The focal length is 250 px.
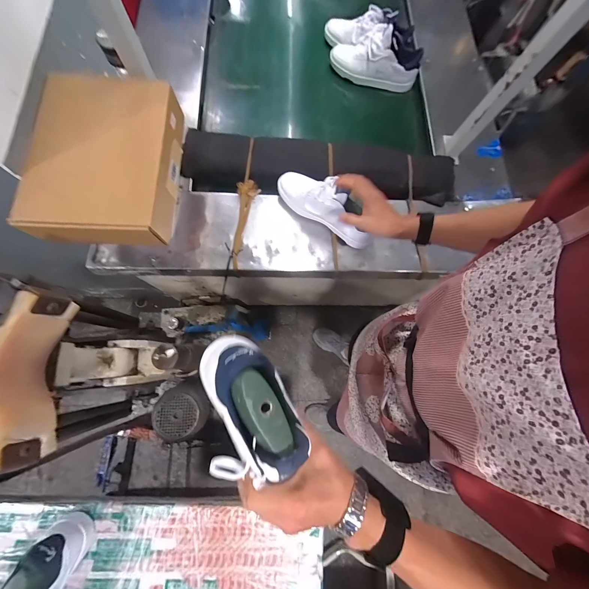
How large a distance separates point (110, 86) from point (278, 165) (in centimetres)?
45.6

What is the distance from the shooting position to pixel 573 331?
19.0cm

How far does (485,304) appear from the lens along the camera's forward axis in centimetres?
26.9

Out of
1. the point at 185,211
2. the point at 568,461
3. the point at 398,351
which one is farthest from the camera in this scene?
the point at 185,211

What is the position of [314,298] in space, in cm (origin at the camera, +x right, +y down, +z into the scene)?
(9.9, 1.9, 122.8)

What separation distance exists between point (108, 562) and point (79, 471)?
0.971m

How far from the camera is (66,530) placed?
1.628 ft

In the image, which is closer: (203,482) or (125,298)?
(203,482)

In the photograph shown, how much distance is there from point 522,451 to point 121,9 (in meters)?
0.854

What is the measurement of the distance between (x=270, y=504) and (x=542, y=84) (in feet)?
6.987

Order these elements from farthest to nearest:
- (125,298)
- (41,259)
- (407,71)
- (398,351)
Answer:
(125,298), (41,259), (407,71), (398,351)

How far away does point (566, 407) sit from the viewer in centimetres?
17.7

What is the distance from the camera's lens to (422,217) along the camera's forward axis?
18.24 inches

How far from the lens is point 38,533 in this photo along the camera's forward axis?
20.39 inches

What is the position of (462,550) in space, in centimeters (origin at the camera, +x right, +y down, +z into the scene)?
(17.8, 27.0, 26.8)

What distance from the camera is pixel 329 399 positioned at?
1.305 meters

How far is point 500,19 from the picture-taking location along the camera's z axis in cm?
161.1

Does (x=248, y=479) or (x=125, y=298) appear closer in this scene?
(x=248, y=479)

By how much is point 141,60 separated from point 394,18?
725 mm

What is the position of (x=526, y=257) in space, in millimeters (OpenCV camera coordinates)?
(218, -34, 238)

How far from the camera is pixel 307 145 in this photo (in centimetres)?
77.7

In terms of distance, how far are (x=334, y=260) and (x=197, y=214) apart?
410 millimetres
